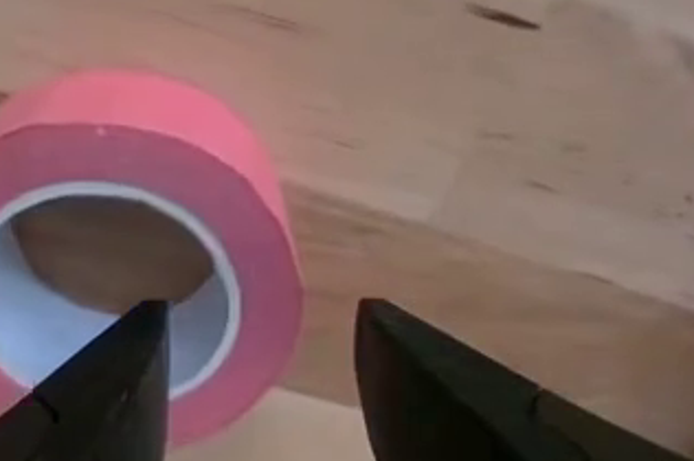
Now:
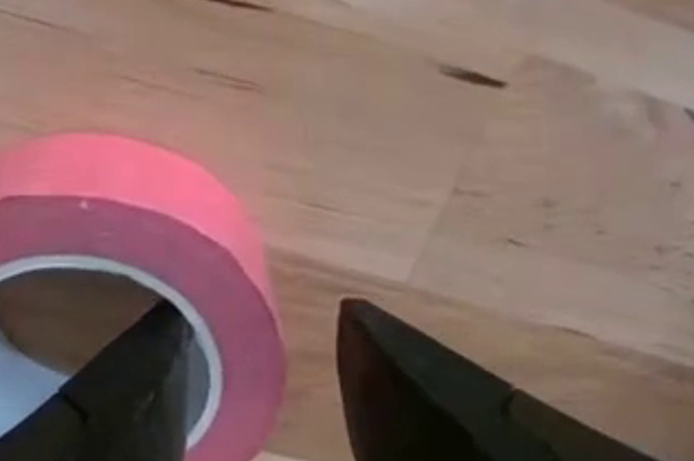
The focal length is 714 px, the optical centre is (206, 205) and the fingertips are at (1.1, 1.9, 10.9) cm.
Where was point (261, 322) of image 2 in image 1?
[280, 257]
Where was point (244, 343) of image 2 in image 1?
[263, 276]
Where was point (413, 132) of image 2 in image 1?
[443, 74]
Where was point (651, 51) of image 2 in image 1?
out of view
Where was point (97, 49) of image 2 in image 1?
out of view
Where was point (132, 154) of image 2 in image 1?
[165, 88]
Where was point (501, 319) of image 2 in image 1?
[520, 262]
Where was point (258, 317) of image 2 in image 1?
[277, 252]
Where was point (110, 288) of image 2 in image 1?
[135, 218]
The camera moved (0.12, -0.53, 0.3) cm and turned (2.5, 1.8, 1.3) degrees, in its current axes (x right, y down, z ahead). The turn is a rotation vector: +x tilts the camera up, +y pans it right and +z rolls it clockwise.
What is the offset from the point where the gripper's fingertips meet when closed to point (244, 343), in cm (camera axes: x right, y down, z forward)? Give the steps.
In image 1: (263, 276)
Lens distortion: small
Corrected for the turn = (263, 276) rotated by (-2.5, -1.8, -1.3) degrees = (243, 306)
Shift in y = 306 − 343 = -37 px
Pixels from centre = 306 − 205 = 101 px
Depth = (focal length × move down − pixels from centre × move ahead) / shift = (714 × (-0.53) − 101 × 0.3) / (-37) = (-378.42 − 30.3) / (-37) = -408.72 / (-37) = 11.0 cm
Right of the camera = (x − centre x) × depth / focal length = (244 − 206) × 11.0 / 714 = 0.6 cm
Down from the camera = (y − centre y) × depth / focal length = (343 − 205) × 11.0 / 714 = 2.1 cm
From the fingertips = (right, down, depth) − fingertips = (0.6, 2.1, 11.0) − (1.1, 1.9, 10.9) = (-0.5, 0.2, 0.1) cm
Is that point where the fingertips would close? yes
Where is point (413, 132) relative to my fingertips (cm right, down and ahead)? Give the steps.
In image 1: (443, 74)
Lens distortion: small
Corrected for the turn = (443, 74) rotated by (-2.5, -1.8, -1.3) degrees = (414, 102)
Shift in y = 102 − 132 = -30 px
Pixels from centre = 102 − 205 = -103 px
Depth = (focal length × move down − pixels from centre × move ahead) / shift = (714 × (-0.53) − (-103) × 0.3) / (-30) = (-378.42 − (-30.9)) / (-30) = -347.52 / (-30) = 11.6 cm
Right of the camera = (x − centre x) × depth / focal length = (413 − 206) × 11.6 / 714 = 3.4 cm
Down from the camera = (y − centre y) × depth / focal length = (132 − 205) × 11.6 / 714 = -1.2 cm
From the fingertips = (right, down, depth) − fingertips = (3.4, -1.2, 11.6) − (1.1, 1.9, 10.9) = (2.3, -3.1, 0.7) cm
Is that point where the fingertips would close? no
